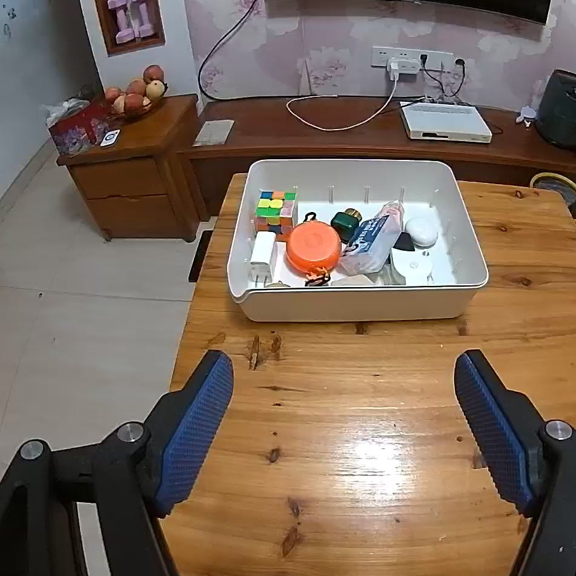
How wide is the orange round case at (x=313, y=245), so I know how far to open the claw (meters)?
0.078m.
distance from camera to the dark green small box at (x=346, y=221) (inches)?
21.0in.
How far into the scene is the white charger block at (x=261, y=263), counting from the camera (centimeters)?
47.6cm.
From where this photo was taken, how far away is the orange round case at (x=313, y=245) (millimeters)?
498mm.
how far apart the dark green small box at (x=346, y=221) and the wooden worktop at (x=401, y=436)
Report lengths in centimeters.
30.2cm.
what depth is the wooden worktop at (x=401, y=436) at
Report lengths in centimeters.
37.9cm.
